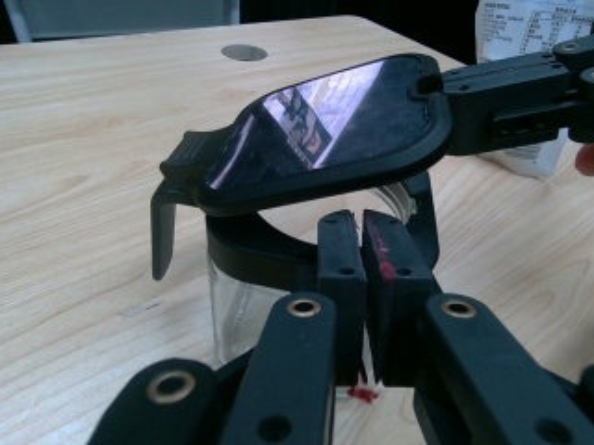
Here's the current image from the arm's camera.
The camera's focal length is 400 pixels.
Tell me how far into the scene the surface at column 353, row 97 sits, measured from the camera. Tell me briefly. Estimated at 12.9 cm.
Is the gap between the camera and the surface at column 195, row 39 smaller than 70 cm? Yes.
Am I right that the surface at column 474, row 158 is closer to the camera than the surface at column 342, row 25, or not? Yes.
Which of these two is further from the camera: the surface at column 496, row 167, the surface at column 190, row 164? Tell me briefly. The farther one is the surface at column 496, row 167.
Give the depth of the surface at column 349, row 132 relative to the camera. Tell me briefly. Roughly 11.8 cm from the viewpoint.
